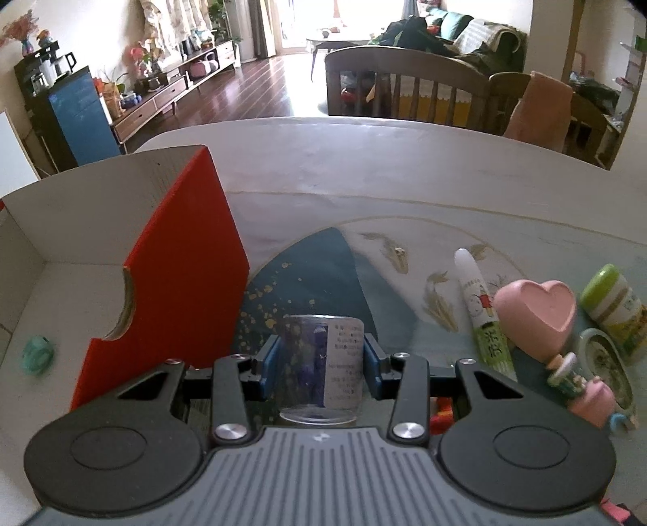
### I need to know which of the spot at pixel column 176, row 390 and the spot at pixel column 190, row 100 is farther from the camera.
the spot at pixel column 190, row 100

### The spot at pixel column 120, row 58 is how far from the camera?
167.7 centimeters

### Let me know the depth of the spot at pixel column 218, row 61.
270.9 centimeters

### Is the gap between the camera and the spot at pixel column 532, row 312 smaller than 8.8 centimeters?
no

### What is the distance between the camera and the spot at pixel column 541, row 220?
24.3 centimeters

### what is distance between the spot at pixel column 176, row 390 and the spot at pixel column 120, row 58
300.2 centimeters

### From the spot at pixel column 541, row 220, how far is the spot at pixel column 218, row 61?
369.0 centimeters

